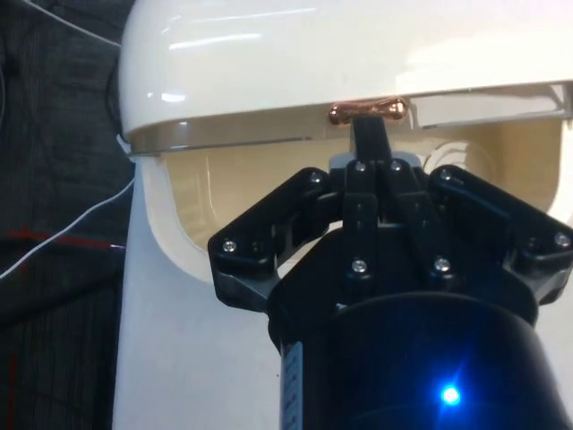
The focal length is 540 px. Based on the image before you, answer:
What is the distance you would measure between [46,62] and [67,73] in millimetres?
65

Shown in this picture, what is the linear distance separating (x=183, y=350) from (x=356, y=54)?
408mm

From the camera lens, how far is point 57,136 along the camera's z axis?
143.7 cm

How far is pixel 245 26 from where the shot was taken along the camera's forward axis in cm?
32.6

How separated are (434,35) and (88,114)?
4.181ft

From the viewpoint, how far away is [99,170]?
1.430 metres

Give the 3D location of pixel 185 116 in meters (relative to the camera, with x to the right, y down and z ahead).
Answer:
(-0.060, -0.063, 0.318)

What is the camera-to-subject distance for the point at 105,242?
4.743ft

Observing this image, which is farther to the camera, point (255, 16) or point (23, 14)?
point (23, 14)

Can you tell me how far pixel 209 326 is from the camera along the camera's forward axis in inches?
23.67

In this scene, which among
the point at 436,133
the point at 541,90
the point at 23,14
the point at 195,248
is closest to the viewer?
the point at 541,90

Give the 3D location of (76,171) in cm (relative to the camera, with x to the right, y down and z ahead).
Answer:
(-55.5, -13.9, 143.8)

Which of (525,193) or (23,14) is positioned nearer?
(525,193)

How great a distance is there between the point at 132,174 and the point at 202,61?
3.774 feet

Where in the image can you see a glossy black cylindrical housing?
(403,359)

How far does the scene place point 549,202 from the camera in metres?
0.439

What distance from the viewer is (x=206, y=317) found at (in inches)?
23.67

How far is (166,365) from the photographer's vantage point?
0.609m
